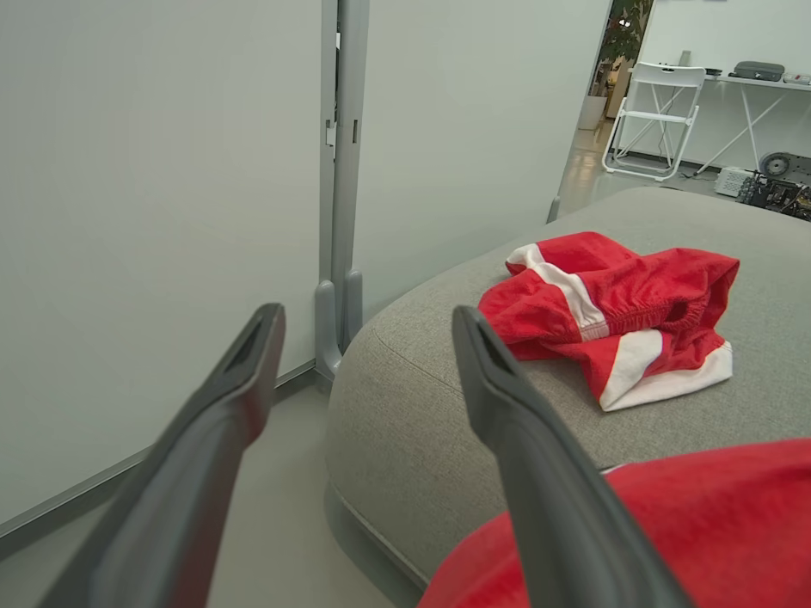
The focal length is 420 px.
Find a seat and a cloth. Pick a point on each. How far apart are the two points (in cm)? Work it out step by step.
Seat: at (682, 78), depth: about 261.6 cm
Cloth: at (613, 308), depth: about 32.2 cm
Gap in the image plane: about 236.5 cm
Depth gap = 261.6 - 32.2 = 229.4 cm
Straight-line distance = sqrt(gap in the image plane^2 + depth gap^2) = sqrt(236.5^2 + 229.4^2) = 329.5 cm
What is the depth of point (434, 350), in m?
0.399
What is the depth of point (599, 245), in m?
0.393
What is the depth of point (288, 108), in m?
0.549
